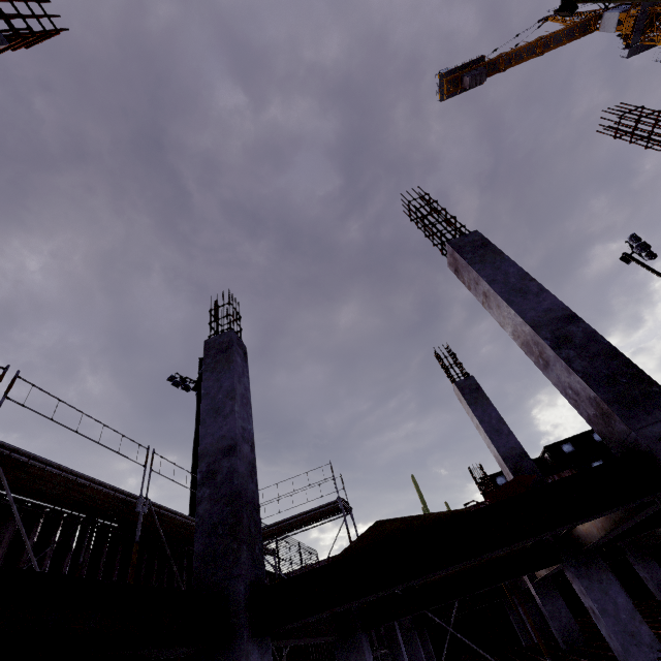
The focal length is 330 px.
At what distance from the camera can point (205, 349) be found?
20.5ft

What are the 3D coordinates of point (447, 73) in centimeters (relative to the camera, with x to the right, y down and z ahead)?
(1606, -3516, 4528)

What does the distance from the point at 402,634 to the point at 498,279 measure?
53.1ft

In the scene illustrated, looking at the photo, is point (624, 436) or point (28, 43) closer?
point (624, 436)

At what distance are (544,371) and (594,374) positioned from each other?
737 millimetres

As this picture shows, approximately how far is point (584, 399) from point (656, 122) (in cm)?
679

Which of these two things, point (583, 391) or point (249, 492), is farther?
point (249, 492)

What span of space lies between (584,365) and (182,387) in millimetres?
19481

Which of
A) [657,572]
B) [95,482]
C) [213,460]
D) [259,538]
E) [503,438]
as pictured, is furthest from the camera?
[657,572]

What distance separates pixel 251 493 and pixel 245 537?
2.11ft

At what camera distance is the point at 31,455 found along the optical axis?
6180mm

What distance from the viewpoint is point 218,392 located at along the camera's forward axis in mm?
5441

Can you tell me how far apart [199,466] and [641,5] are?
63641mm

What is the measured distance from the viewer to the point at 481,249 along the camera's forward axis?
19.0ft

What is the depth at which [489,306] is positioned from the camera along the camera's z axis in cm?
552

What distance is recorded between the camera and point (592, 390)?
12.4 feet

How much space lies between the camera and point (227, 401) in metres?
5.27

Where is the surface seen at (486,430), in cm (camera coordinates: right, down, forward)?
(408, 260, 862)

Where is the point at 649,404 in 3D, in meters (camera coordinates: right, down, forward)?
(3.39, 0.79, 3.52)

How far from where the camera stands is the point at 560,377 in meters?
4.30

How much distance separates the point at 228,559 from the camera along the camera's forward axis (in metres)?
3.76

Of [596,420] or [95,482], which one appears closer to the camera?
[596,420]

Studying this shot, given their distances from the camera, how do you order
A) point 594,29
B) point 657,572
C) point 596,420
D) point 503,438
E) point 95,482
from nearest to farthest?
point 596,420
point 95,482
point 503,438
point 657,572
point 594,29
